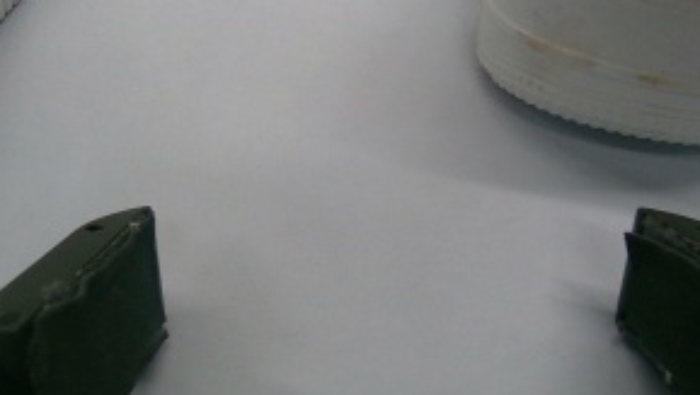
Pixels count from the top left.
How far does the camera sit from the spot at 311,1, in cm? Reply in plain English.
In this image, the depth of the spot at 311,1 is roughly 17.3 cm.
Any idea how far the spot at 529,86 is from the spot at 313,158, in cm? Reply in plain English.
A string stretched from the spot at 529,86 to the spot at 313,158 would measure 5.6 cm.
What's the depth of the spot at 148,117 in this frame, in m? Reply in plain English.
The depth of the spot at 148,117 is 0.137 m.
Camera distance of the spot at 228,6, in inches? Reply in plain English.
The range from the camera to the spot at 228,6 is 6.7 in.
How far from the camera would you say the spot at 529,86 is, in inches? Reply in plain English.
The spot at 529,86 appears at a camera distance of 5.1 in.
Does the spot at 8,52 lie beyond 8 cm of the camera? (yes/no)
Yes
